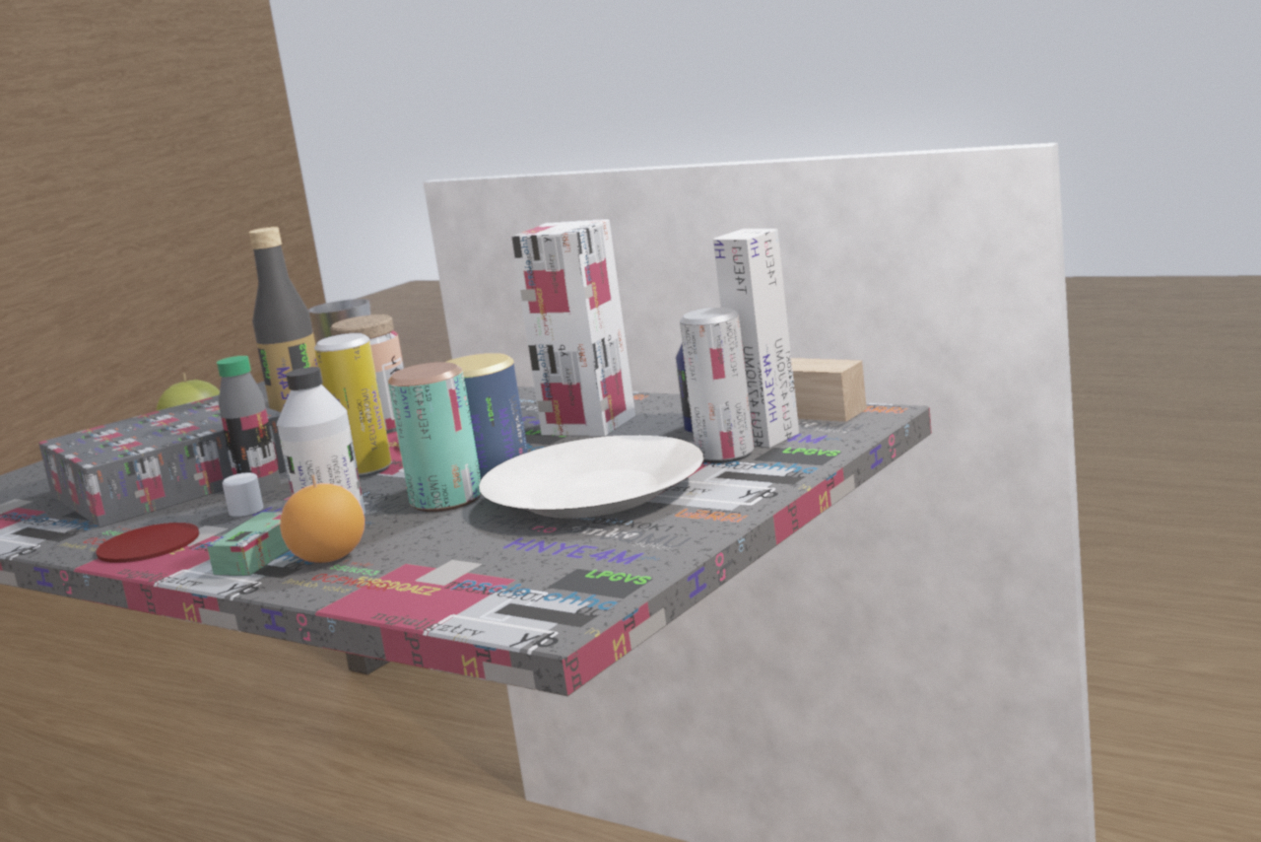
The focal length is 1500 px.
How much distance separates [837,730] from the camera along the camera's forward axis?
205.3 cm

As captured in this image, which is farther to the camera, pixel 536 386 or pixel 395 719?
pixel 395 719

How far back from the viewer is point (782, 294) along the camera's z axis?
4.507ft

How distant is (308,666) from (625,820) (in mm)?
1023

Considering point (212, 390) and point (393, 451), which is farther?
point (212, 390)

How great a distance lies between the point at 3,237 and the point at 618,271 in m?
3.304

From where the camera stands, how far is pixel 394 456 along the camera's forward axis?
59.92 inches

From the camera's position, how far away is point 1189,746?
7.717ft

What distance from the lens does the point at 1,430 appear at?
4.635 m

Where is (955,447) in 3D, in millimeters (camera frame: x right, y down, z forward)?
(395, 32, 1824)

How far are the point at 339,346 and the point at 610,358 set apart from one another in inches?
10.50

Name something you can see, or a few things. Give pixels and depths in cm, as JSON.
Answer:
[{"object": "cylinder", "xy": [242, 495], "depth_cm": 138.2}]

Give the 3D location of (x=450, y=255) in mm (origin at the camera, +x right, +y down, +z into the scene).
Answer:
(-265, -243, 2206)

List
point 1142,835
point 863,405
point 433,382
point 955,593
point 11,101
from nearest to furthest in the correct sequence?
point 433,382, point 863,405, point 955,593, point 1142,835, point 11,101

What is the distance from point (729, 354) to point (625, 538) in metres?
0.221

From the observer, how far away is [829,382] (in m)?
1.427

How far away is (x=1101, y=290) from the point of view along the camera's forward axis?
5.507 m

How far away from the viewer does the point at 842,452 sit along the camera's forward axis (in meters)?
1.339
